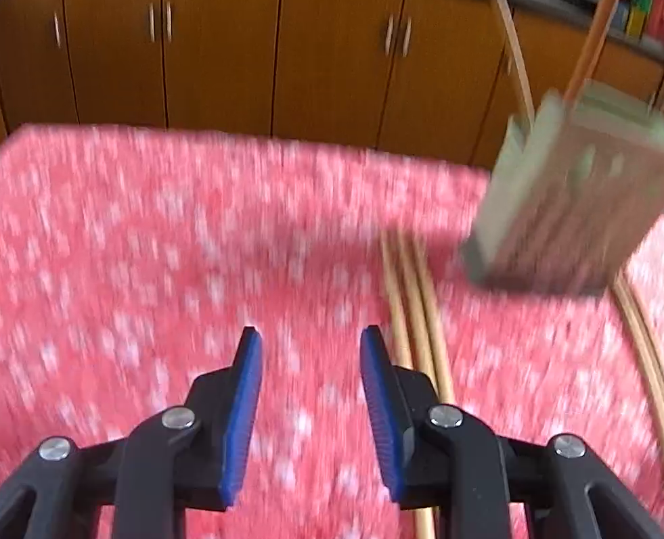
camera depth of the spot at pixel 153,149 ... 35.2cm.
range offset the spot at pixel 80,177 behind the spot at pixel 578,247 ... 5.7cm.
the red flowered tablecloth located at 109,270 depth estimate ... 24.8cm.
perforated beige utensil holder (x, y) ... 577,197
